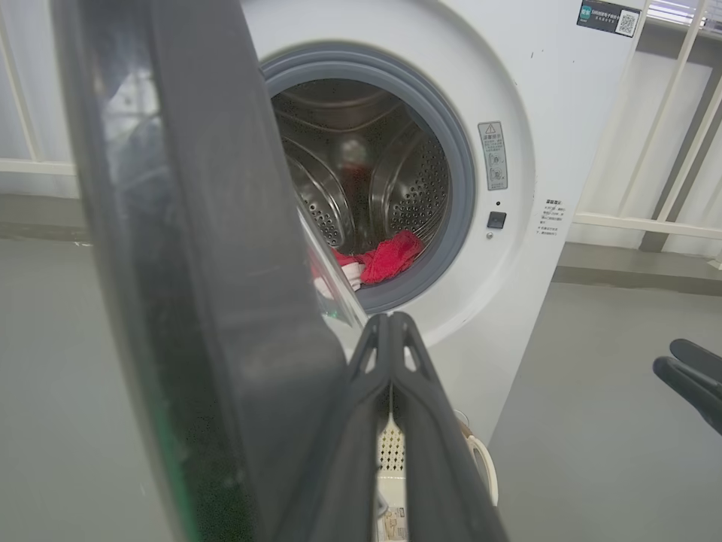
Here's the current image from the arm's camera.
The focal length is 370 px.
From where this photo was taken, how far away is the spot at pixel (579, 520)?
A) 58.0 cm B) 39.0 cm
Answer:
A
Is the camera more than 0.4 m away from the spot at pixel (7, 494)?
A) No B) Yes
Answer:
B
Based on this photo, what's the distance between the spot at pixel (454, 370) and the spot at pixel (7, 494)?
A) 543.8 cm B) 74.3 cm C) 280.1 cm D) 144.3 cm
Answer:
B
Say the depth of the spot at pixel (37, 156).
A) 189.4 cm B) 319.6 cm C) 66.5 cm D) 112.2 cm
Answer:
D
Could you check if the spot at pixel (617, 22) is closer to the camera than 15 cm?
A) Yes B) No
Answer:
B
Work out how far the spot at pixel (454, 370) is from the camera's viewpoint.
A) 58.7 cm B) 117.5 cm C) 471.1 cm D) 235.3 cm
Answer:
A
